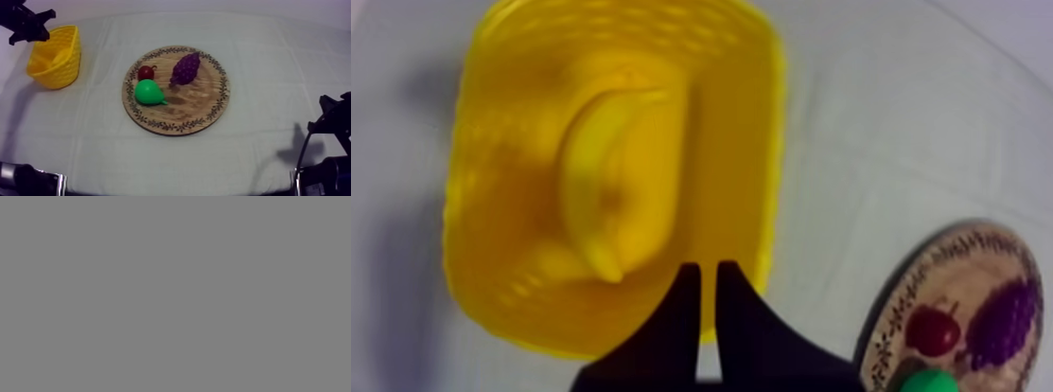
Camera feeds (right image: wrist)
Question: the depth at the yellow basket near 761,155 (inches)?
Answer: roughly 9.7 inches

Question: camera to the red fruit near 934,328 distance pls
(in inches)
Answer: roughly 13.4 inches

Question: depth of the banana near 582,176
(in inches)
Answer: roughly 12.7 inches

Question: I'd like the distance from the camera to point 576,146. (in inches)
Answer: roughly 12.7 inches

Question: From the camera, how far is point 592,166 (inches)?
Answer: roughly 12.8 inches

Question: I need to know which of point 626,278 and point 973,106 is farther from the camera.
Answer: point 973,106

